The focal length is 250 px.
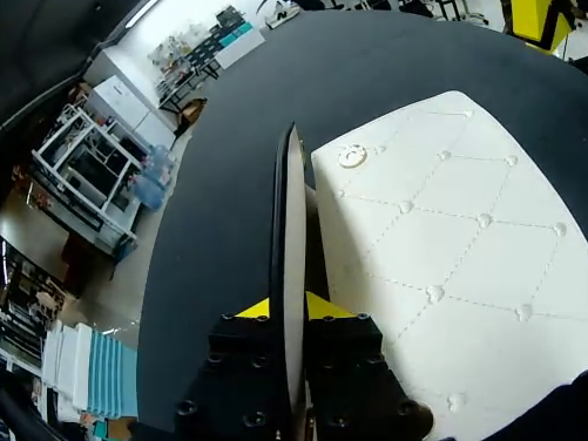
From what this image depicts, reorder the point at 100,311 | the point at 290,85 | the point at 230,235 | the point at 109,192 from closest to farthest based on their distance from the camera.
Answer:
the point at 230,235 < the point at 290,85 < the point at 100,311 < the point at 109,192

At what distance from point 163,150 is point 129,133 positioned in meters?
0.876

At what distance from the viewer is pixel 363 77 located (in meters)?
0.321

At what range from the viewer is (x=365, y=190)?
15.9 cm

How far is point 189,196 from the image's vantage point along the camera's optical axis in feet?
1.398

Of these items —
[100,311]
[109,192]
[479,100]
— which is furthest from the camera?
[109,192]

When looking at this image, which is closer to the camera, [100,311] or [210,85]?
[100,311]

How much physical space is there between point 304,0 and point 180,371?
379.0 centimetres

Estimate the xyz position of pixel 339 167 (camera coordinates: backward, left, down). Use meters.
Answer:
(-0.181, -0.034, -0.040)

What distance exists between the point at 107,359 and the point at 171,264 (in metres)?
1.349

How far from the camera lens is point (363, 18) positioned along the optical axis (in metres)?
0.533

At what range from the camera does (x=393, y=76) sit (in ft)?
0.924

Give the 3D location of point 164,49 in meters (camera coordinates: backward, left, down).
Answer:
(-3.894, 2.818, -3.648)

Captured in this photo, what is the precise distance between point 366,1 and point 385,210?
483.8cm

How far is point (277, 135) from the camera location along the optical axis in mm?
361

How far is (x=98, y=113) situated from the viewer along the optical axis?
118.10 inches

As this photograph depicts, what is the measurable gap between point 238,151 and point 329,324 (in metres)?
0.372

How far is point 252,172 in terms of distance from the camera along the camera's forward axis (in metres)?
0.337

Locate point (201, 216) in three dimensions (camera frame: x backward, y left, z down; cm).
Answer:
(-35.6, 13.9, -0.5)

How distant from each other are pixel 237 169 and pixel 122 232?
10.315 feet

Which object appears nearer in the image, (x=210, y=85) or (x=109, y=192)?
(x=109, y=192)

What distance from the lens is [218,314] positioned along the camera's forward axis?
22.6 cm

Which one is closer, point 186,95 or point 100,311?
point 100,311
